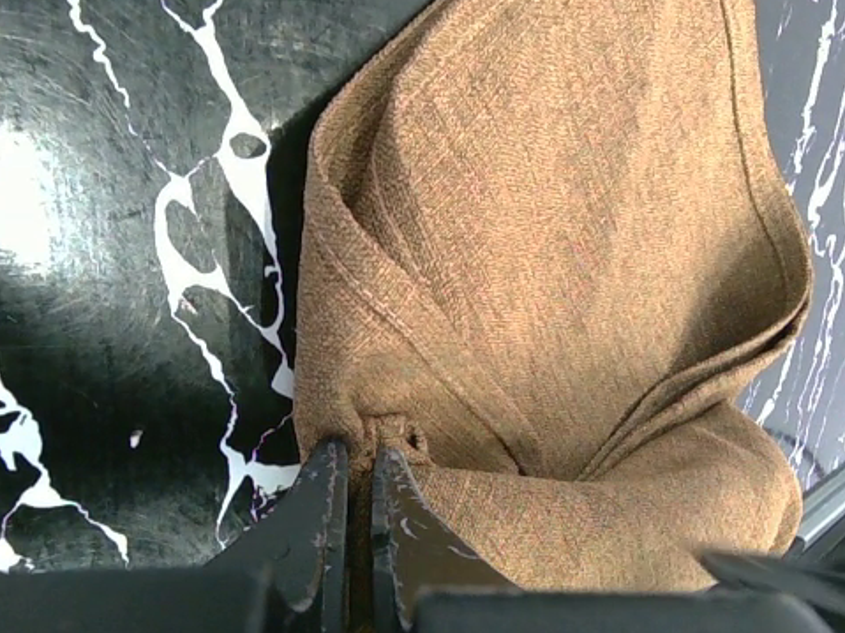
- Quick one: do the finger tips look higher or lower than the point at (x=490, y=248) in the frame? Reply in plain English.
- The finger tips are lower in the frame.
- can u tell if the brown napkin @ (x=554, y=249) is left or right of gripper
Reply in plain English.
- The lateral correction needed for the brown napkin is to the right.
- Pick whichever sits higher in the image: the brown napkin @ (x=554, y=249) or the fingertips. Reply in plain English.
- The brown napkin @ (x=554, y=249) is higher in the image.
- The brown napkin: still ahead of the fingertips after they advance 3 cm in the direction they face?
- Yes
